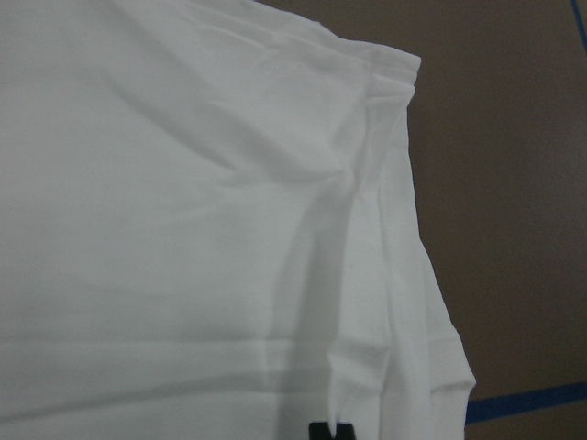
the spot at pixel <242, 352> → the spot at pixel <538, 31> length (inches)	15
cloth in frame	true
